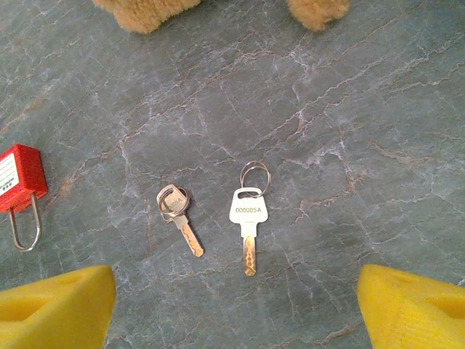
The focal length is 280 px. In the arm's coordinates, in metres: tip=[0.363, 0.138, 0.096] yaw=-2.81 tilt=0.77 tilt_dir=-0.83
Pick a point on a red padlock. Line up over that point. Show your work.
Red padlock: pixel (23, 185)
Where the gripper would land: (285, 263)
Gap right in the picture ≈ -0.200 m
Gap up in the picture ≈ 0.055 m
Picture right, in the arm's axes = (cos(yaw), sin(yaw)) = (cos(-2.81), sin(-2.81)) = (-0.946, -0.326)
Picture up, in the arm's axes = (-sin(yaw), cos(yaw)) = (0.326, -0.946)
Move = gap right × picture right + gap up × picture up = -0.200 × (-0.946, -0.326) + 0.055 × (0.326, -0.946) = (0.207, 0.013) m
Target = tip + move = (0.363, 0.138) + (0.207, 0.013) = (0.570, 0.151) m
Length of the move = √(0.207² + 0.013²) = 0.207 m
Lined up before moving (within 0.02 m)? 0.207 ≥ 0.02, so no
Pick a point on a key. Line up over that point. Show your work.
Key: pixel (248, 212)
Where the gripper would land: (285, 263)
Gap right in the picture ≈ -0.022 m
Gap up in the picture ≈ 0.030 m
Picture right, in the arm's axes = (cos(yaw), sin(yaw)) = (cos(-2.81), sin(-2.81)) = (-0.946, -0.326)
Picture up, in the arm's axes = (-sin(yaw), cos(yaw)) = (0.326, -0.946)
Move = gap right × picture right + gap up × picture up = -0.022 × (-0.946, -0.326) + 0.030 × (0.326, -0.946) = (0.031, -0.021) m
Target = tip + move = (0.363, 0.138) + (0.031, -0.021) = (0.394, 0.117) m
Length of the move = √(0.031² + (-0.021)²) = 0.037 m
Lined up before moving (within 0.02 m)? 0.037 ≥ 0.02, so no
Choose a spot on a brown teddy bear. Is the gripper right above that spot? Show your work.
Brown teddy bear: pixel (139, 16)
Where the gripper would land: (285, 263)
Gap right in the picture ≈ -0.097 m
Gap up in the picture ≈ 0.178 m
Picture right, in the arm's axes = (cos(yaw), sin(yaw)) = (cos(-2.81), sin(-2.81)) = (-0.946, -0.326)
Picture up, in the arm's axes = (-sin(yaw), cos(yaw)) = (0.326, -0.946)
Move = gap right × picture right + gap up × picture up = -0.097 × (-0.946, -0.326) + 0.178 × (0.326, -0.946) = (0.150, -0.137) m
Target = tip + move = (0.363, 0.138) + (0.150, -0.137) = (0.513, 0.001) m
Length of the move = √(0.150² + (-0.137)²) = 0.203 m
Lined up (within 0.02 m)? 0.203 ≥ 0.02, so no
